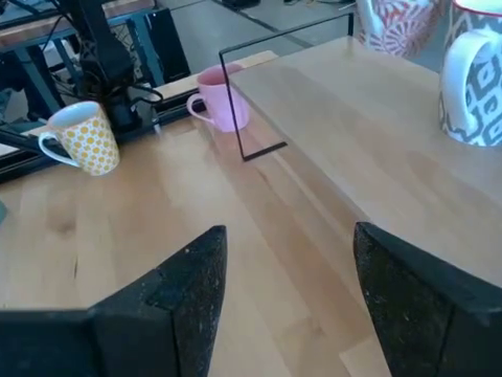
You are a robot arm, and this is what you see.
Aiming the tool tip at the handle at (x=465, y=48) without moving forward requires 5.1in to the right and 2.5in up.
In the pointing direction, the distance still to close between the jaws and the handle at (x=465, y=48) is 5.8in.
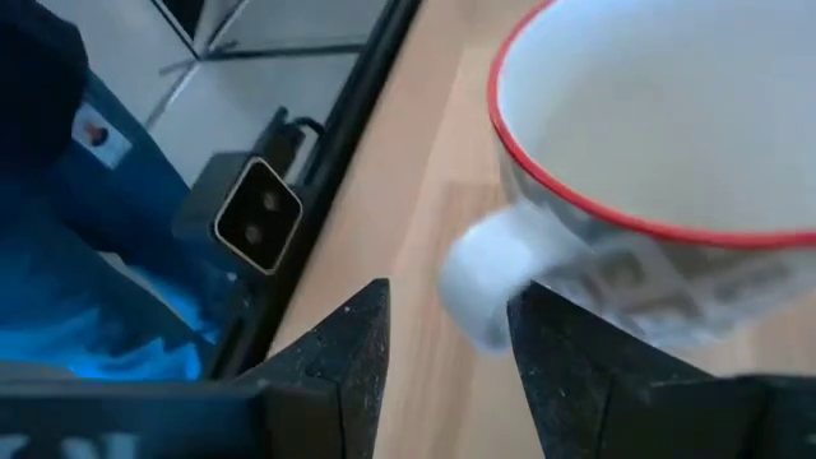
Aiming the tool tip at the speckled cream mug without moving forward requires 2.4in to the right and 2.0in up.
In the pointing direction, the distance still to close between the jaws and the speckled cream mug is 1.2in.
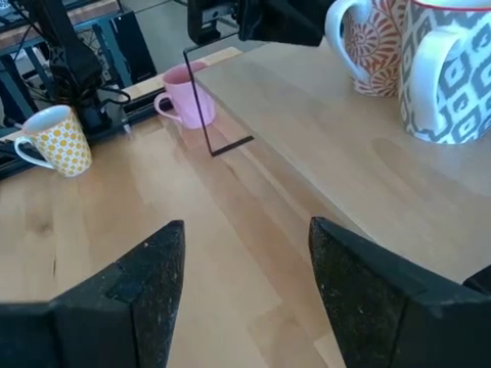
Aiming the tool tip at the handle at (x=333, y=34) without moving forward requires 3.9in to the right and 3.1in up.
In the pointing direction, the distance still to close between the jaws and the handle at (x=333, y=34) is 9.3in.
